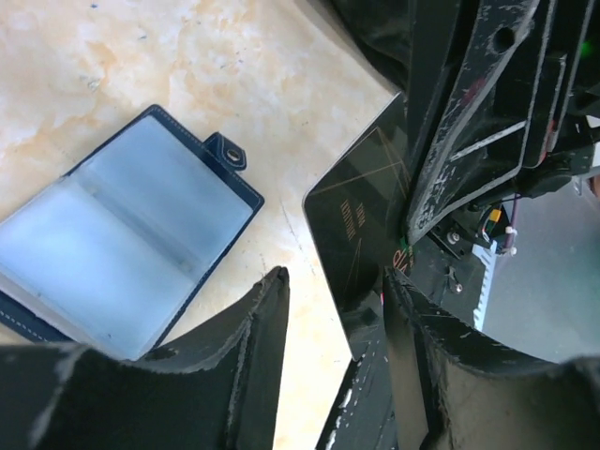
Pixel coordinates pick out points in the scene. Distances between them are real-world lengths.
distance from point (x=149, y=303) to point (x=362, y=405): 17.6 centimetres.
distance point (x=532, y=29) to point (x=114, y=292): 23.6 centimetres.
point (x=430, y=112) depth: 15.0 centimetres.
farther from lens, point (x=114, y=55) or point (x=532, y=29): Point (x=114, y=55).
